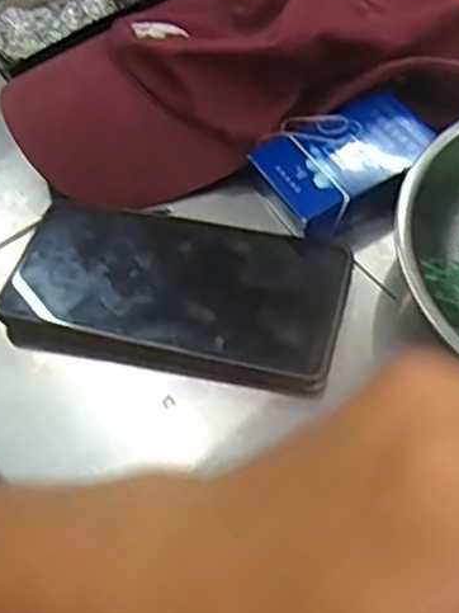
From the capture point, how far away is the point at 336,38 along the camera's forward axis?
14.54 inches

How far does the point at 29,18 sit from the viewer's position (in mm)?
486

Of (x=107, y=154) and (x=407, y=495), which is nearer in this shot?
(x=407, y=495)

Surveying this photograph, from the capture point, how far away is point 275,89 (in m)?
0.385

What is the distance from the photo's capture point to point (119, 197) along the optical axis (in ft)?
1.367

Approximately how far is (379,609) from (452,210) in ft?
0.803

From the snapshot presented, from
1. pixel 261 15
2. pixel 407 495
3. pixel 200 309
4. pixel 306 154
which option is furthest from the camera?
pixel 261 15

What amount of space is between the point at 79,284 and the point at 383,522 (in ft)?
0.793

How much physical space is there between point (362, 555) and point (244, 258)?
219 mm

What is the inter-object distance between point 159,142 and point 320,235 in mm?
108

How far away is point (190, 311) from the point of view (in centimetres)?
34.7

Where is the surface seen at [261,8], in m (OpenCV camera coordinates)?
(0.019, -0.174, 0.420)

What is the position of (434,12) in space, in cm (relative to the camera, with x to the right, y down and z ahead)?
(11.7, -16.8, 41.3)

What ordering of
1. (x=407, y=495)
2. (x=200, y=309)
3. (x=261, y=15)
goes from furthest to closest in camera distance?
(x=261, y=15)
(x=200, y=309)
(x=407, y=495)

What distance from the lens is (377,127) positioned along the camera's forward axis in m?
0.393

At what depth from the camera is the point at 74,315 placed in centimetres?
35.2

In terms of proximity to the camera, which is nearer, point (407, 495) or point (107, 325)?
point (407, 495)

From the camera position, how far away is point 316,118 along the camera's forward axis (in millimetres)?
394

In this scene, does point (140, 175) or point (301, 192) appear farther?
point (140, 175)

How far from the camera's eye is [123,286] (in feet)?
1.181

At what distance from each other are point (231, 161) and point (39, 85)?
119mm

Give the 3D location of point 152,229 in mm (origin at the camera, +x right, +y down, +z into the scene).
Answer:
(-40, -40, 378)
